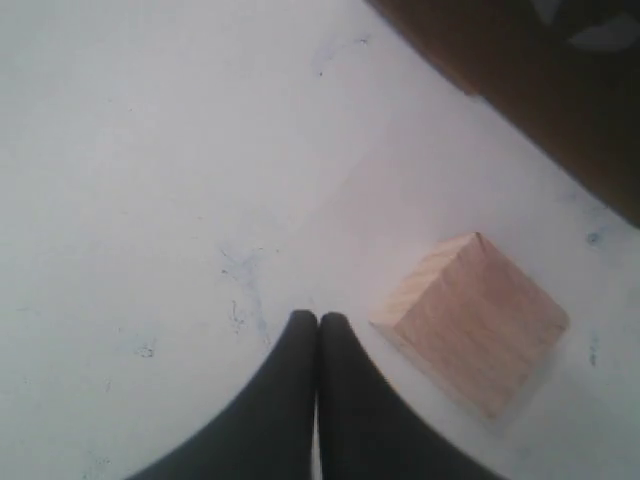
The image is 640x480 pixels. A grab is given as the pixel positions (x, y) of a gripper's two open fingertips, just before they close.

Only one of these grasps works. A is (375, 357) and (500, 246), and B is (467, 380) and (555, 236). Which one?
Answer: A

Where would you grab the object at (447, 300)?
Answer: [[397, 381], [530, 271]]

